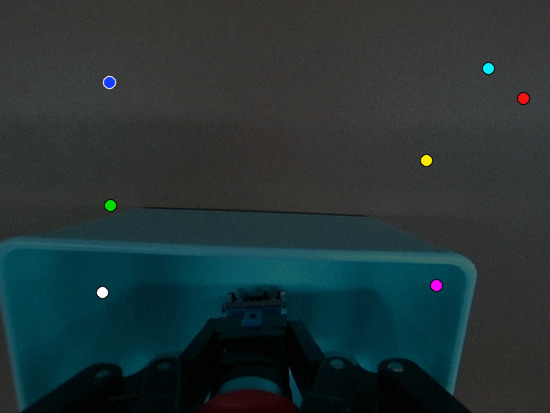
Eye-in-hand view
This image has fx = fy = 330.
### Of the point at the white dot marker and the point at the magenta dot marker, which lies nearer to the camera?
the point at the magenta dot marker

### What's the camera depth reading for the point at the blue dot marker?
15.4 cm

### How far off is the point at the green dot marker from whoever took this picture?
16.8 cm

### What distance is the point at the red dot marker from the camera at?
15.4 cm

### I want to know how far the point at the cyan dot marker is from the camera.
15.1 cm

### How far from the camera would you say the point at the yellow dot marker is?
16.1 cm

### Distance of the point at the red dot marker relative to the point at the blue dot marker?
19.3 cm

